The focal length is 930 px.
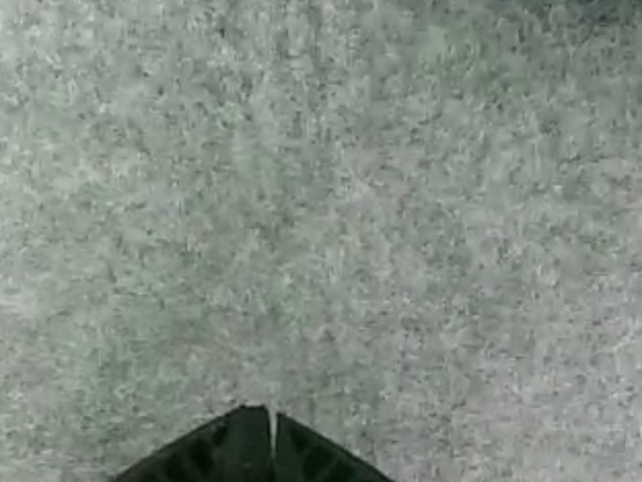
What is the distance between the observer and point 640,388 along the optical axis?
230 mm

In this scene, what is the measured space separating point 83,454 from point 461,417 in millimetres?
95

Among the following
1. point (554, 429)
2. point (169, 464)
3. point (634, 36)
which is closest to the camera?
point (169, 464)

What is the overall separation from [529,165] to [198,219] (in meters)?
0.077

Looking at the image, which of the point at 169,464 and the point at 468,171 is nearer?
the point at 169,464

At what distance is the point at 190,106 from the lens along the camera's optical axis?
20.7 cm

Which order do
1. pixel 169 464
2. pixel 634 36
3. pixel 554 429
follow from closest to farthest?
pixel 169 464 < pixel 634 36 < pixel 554 429

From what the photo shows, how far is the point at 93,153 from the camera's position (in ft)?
0.684

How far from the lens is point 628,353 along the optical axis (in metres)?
0.227

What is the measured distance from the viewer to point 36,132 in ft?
0.680

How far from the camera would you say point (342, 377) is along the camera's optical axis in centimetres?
22.7

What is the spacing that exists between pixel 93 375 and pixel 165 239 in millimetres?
39

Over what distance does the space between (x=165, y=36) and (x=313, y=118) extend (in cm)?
3.6

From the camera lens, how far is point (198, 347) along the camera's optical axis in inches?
8.75

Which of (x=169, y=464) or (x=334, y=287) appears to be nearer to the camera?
(x=169, y=464)

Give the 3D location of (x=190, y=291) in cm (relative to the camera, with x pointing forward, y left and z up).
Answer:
(21.8, 3.1, -1.2)

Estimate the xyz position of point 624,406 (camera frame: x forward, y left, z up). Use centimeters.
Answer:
(23.1, -7.6, -4.2)

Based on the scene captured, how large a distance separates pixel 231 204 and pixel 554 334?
8.4 cm

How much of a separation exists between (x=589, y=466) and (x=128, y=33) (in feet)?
0.505

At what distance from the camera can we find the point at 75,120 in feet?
0.678

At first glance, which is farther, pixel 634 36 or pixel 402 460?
pixel 402 460

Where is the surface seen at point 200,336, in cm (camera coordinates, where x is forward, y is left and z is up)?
(22.2, 2.9, -2.3)

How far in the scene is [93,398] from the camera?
224 mm
